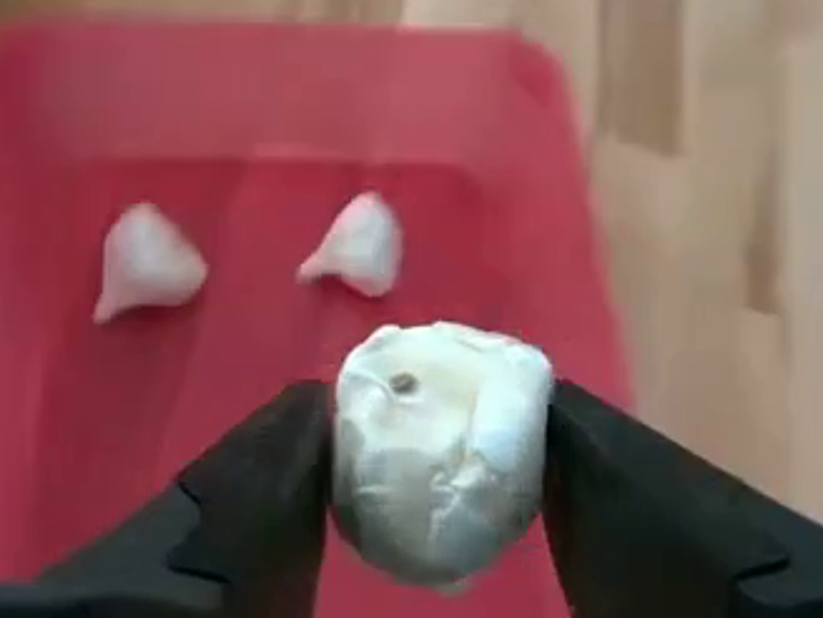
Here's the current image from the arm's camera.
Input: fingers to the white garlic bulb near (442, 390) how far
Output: approximately 0.5in
